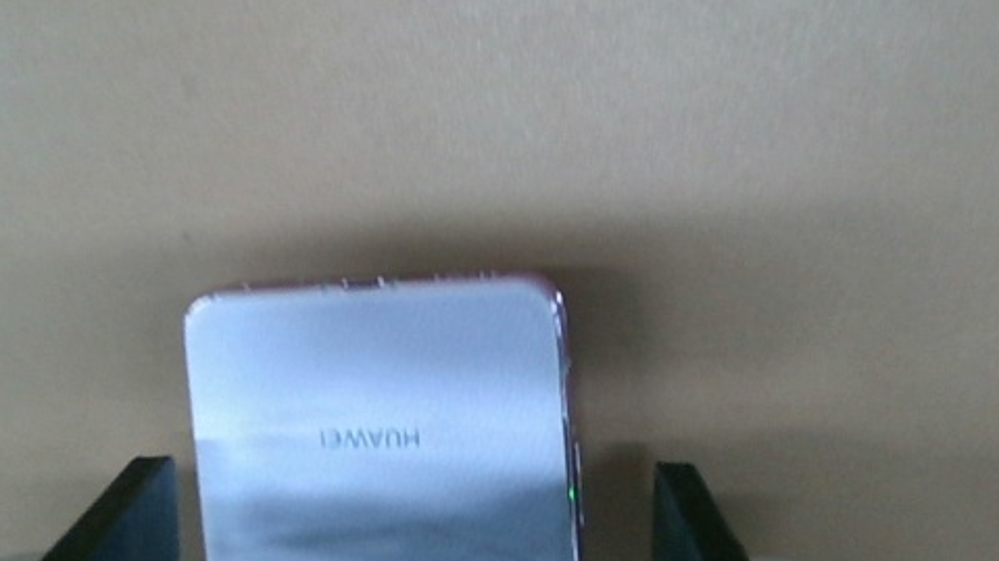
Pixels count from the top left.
Query: how much sideways and how much vertical for the gripper to target the phone
Result: 0.5 cm to the left and 1.5 cm up
